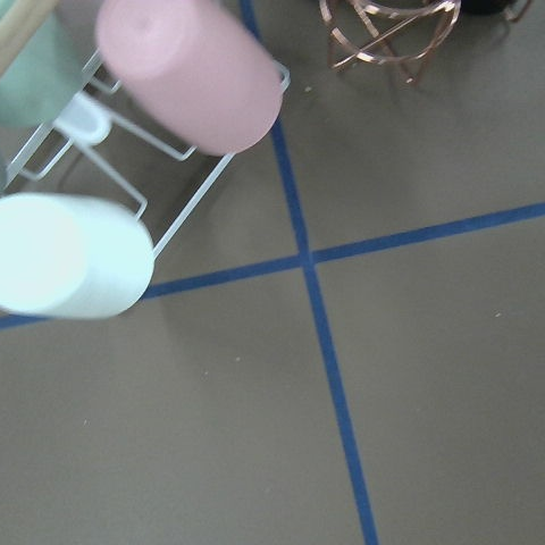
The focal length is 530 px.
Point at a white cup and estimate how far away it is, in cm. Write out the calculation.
Position in the image: (57, 256)
Endpoints: (56, 317), (63, 196)
Size in the image = √((63 − 56)² + (317 − 196)²) = 121 px
Actual size ≈ 5.9 cm
Distance = focal length × actual size / size in the image = 530 × 5.9 / 121 = 25.8 cm
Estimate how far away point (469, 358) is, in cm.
38.4
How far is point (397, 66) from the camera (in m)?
0.395
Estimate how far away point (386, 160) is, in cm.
39.3
